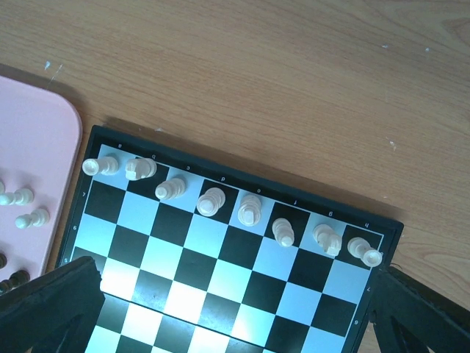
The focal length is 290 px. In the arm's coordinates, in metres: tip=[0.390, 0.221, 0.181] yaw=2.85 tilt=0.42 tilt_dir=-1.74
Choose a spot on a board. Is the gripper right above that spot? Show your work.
Board: at (193, 282)
Spot straight below the gripper: (247, 221)
Error right in the image ≈ -0.049 m
Error up in the image ≈ -0.066 m
Image right, in the arm's axes = (cos(yaw), sin(yaw)) = (cos(2.85), sin(2.85)) = (-0.958, 0.287)
Image up, in the arm's axes = (-sin(yaw), cos(yaw)) = (-0.287, -0.958)
Move = error right × image right + error up × image up = -0.049 × (-0.958, 0.287) + (-0.066) × (-0.287, -0.958) = (0.066, 0.049) m
Target = tip + move = (0.390, 0.221) + (0.066, 0.049) = (0.456, 0.270) m
Distance to move = √(0.066² + 0.049²) = 0.082 m
Lined up (within 0.02 m)? 0.082 ≥ 0.02, so no
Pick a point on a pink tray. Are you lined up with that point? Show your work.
Pink tray: at (40, 123)
Spot straight below the gripper: (247, 221)
Error right in the image ≈ -0.197 m
Error up in the image ≈ 0.077 m
Image right, in the arm's axes = (cos(yaw), sin(yaw)) = (cos(2.85), sin(2.85)) = (-0.958, 0.287)
Image up, in the arm's axes = (-sin(yaw), cos(yaw)) = (-0.287, -0.958)
Move = error right × image right + error up × image up = -0.197 × (-0.958, 0.287) + 0.077 × (-0.287, -0.958) = (0.167, -0.130) m
Target = tip + move = (0.390, 0.221) + (0.167, -0.130) = (0.557, 0.091) m
Distance to move = √(0.167² + (-0.130)²) = 0.212 m
Lined up (within 0.02 m)? 0.212 ≥ 0.02, so no
